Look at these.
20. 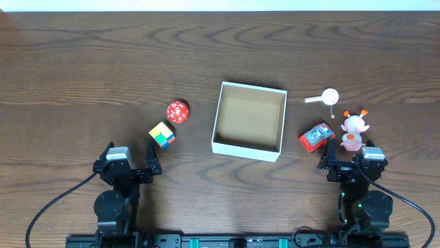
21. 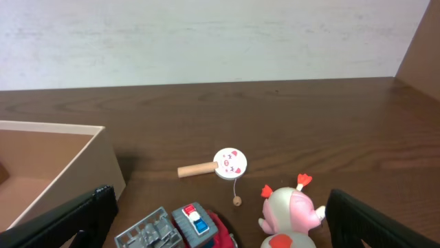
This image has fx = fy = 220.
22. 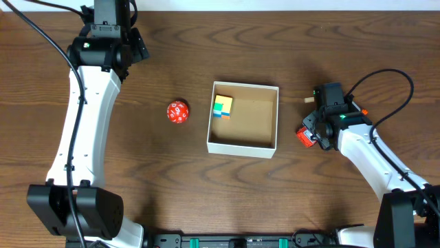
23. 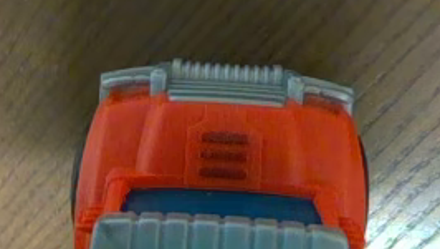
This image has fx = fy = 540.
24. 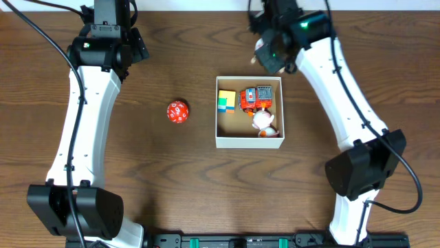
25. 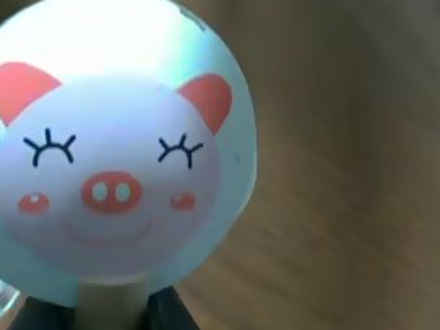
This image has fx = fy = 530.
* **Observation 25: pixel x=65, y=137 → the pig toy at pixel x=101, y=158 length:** 0.2in
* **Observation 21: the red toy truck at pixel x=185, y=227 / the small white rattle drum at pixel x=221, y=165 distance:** 5.7in
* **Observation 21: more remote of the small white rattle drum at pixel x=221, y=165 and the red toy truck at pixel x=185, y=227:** The small white rattle drum
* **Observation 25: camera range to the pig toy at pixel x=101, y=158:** 2.9in
